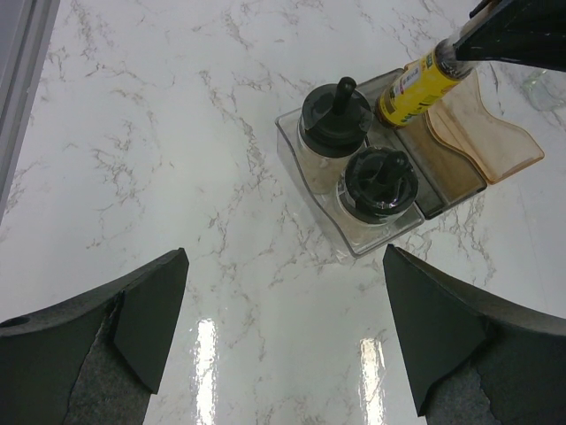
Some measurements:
Straight-line range from the fingertips to the black-lidded jar at column 337, row 115: 17.8 cm.
